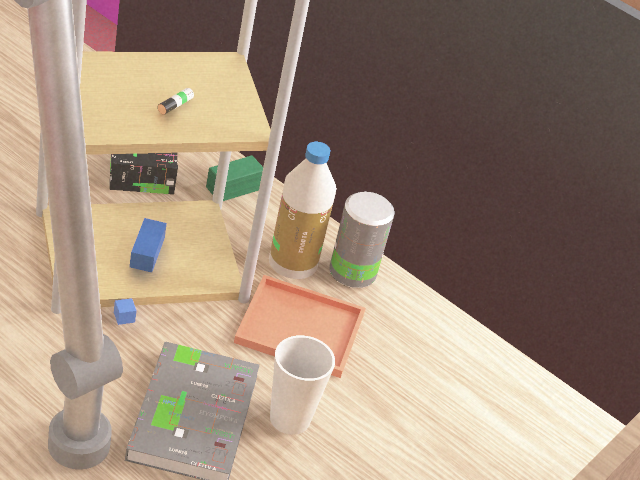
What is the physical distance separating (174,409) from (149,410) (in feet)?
0.096

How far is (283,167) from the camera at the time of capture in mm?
2411

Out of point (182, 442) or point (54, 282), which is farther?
point (54, 282)

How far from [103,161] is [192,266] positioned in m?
0.251

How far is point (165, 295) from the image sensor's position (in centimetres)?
175.8

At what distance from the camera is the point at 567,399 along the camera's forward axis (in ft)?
5.798

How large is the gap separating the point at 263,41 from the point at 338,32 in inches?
6.89

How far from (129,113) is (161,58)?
0.124 metres

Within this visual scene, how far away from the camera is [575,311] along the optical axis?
2.106 m

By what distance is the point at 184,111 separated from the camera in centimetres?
163.6

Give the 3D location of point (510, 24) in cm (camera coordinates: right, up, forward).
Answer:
(27.2, 30.7, 195.6)

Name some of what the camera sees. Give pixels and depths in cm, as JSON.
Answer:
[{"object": "box", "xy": [144, 172], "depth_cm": 189.5}, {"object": "battery", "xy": [175, 101], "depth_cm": 162.6}]

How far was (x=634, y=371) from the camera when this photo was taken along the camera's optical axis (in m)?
2.080

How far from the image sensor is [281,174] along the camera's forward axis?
7.948ft

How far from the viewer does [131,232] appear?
183.4cm

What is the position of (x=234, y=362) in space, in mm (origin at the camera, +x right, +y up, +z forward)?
(-105, -150, 1681)

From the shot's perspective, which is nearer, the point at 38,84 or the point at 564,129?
the point at 38,84
